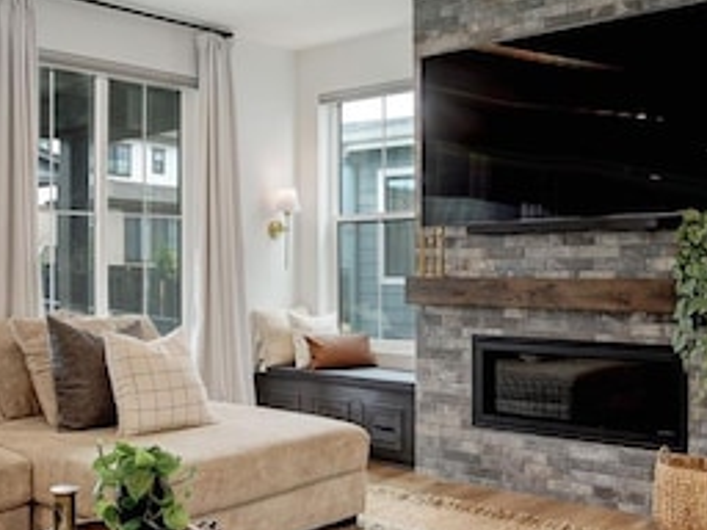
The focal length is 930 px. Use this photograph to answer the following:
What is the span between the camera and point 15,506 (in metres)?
3.43

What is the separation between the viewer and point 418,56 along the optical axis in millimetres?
5392

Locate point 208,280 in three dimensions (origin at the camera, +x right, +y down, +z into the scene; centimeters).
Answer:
(-95, 10, 596)

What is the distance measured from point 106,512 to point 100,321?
2.21 m

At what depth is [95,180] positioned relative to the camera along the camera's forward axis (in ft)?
18.3

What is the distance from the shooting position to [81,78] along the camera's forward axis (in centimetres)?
553

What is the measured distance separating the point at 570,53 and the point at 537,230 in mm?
910

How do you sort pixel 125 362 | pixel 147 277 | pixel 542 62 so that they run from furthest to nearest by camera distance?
pixel 147 277 > pixel 542 62 > pixel 125 362

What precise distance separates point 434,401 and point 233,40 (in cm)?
282

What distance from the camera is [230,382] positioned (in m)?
5.98

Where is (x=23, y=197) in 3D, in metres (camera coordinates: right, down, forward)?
(-1.78, -0.36, 4.87)

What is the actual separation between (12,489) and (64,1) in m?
3.08

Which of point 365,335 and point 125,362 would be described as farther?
point 365,335

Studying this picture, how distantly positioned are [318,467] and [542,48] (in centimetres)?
247

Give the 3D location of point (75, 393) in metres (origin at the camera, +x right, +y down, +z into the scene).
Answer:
(-1.19, 0.55, 3.88)

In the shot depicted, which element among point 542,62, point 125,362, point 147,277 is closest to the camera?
point 125,362

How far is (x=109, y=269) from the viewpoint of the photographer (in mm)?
5614

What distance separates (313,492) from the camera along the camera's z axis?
13.0 feet

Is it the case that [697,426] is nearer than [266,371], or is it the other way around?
[697,426]

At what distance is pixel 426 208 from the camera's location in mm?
5371

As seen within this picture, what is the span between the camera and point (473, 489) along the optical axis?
16.4ft

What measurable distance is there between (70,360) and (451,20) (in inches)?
113
